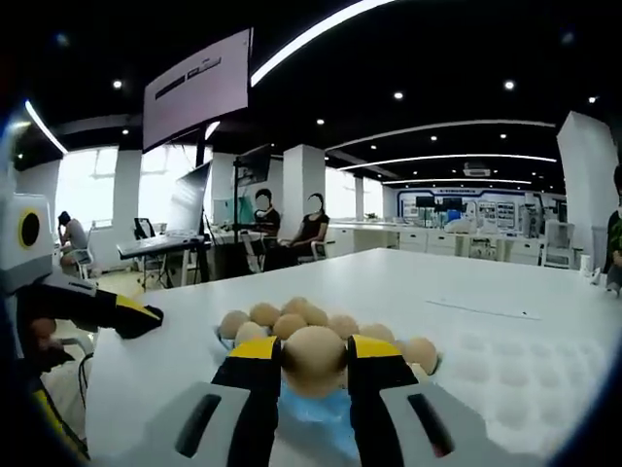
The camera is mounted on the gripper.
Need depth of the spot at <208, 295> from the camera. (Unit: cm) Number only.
41.6
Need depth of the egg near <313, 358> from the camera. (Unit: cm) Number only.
9.6
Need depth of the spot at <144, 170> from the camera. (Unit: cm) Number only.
310.6
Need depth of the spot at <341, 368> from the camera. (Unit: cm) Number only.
9.8
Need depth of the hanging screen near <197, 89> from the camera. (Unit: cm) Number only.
49.3
